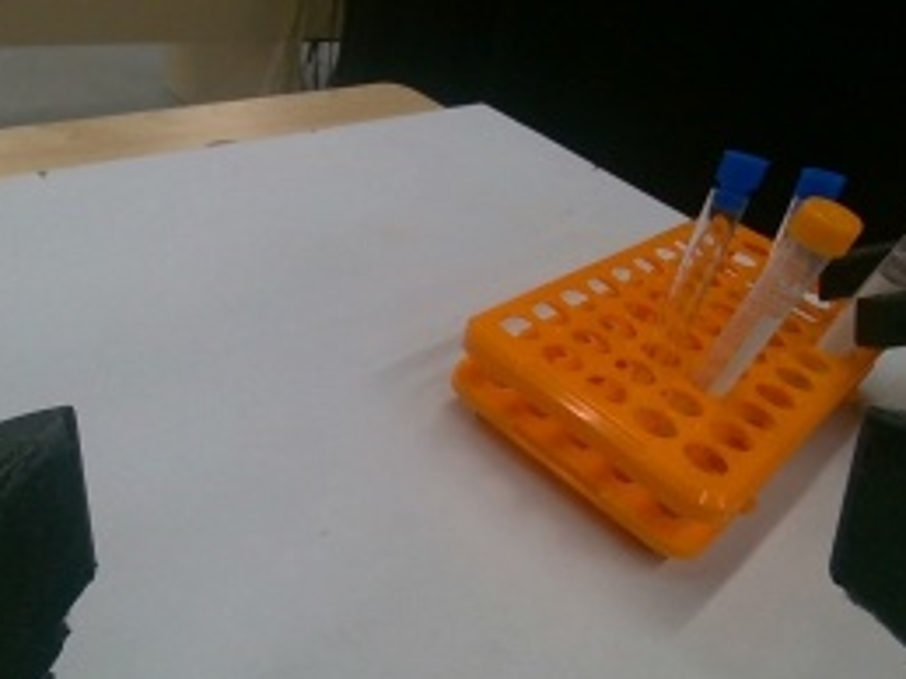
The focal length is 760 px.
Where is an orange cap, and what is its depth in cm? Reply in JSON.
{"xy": [827, 225], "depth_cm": 25.3}
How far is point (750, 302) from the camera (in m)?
0.28
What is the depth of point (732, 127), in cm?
110.6
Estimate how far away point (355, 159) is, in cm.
52.5
